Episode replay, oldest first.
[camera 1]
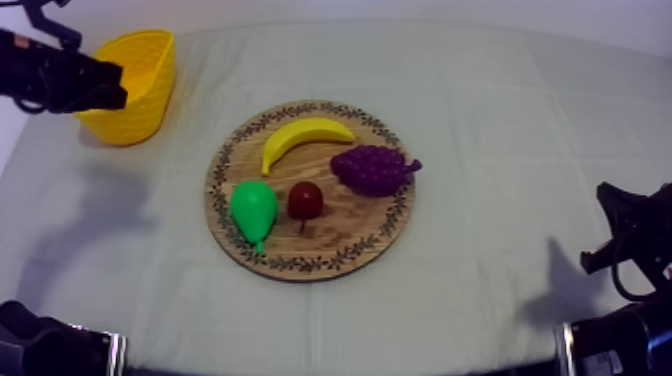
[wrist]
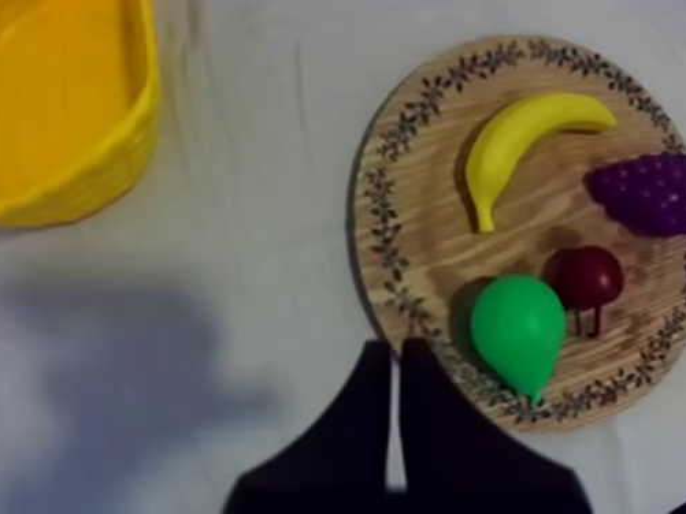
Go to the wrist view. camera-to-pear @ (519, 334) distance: 33cm
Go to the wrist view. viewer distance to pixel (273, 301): 38cm
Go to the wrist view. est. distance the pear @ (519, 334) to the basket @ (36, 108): 41cm
